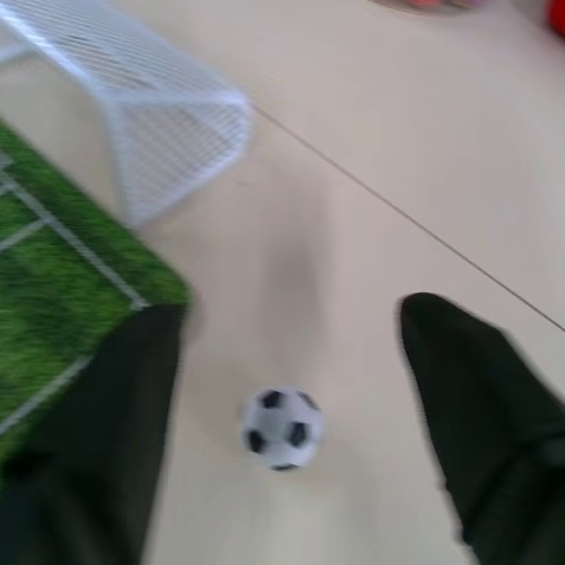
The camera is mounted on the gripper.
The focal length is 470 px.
i wonder if the soccer ball is wider than 4cm
Answer yes or no.
Answer:
No.
